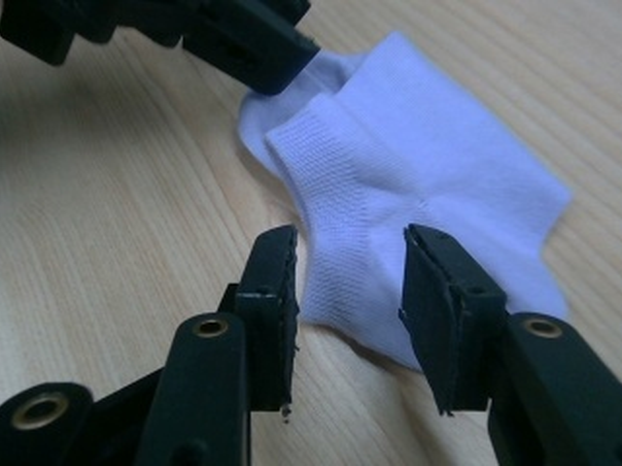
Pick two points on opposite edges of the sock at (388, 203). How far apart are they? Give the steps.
Real size ≈ 7.5 cm
Edges: (308, 231), (531, 155)
Apparent size = √((531 − 308)² + (231 − 155)²) = 236 px
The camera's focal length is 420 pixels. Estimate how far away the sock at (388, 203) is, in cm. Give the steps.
Depth = focal length × real size / apparent size = 420 × 7.5 / 236 = 13.3 cm
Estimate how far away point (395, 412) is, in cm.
11.0
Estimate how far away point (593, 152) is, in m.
0.149
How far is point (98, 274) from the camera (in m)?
0.134
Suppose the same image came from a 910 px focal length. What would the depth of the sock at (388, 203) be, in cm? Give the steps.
Depth = focal length × real size / apparent size = 910 × 7.5 / 236 = 28.9 cm
